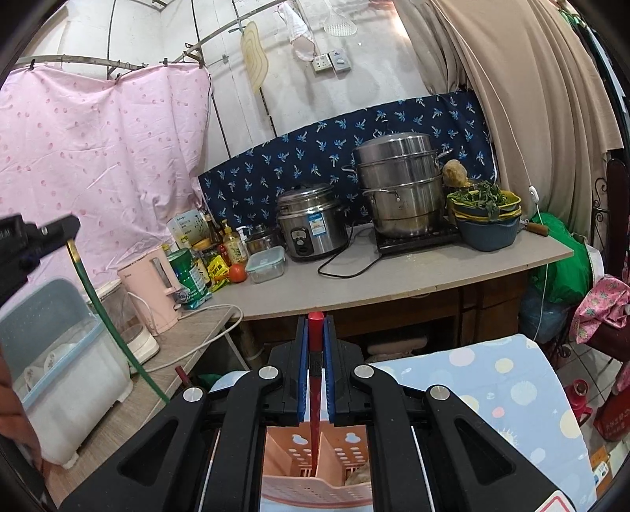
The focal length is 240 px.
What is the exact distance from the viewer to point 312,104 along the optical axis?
1.014m

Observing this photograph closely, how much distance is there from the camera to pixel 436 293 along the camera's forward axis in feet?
2.172

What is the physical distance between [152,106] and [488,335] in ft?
5.620

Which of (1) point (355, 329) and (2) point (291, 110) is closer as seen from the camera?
(1) point (355, 329)

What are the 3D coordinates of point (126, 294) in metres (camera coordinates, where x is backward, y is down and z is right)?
(-0.544, 0.085, -0.549)

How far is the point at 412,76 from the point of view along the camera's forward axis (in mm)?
868

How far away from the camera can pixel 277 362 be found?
85 millimetres

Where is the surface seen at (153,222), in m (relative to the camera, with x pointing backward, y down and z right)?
(-0.888, -0.185, -0.715)

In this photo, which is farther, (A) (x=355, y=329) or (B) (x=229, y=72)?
(B) (x=229, y=72)

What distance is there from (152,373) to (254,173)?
0.969 meters

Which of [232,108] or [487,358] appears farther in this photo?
[232,108]

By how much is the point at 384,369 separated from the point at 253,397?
40.0 centimetres

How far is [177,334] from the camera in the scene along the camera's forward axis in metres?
0.608

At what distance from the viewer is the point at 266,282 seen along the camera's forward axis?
85.8 centimetres

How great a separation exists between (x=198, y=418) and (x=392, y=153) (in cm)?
73.5

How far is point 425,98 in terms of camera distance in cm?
81.3

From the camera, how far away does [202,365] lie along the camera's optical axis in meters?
0.657
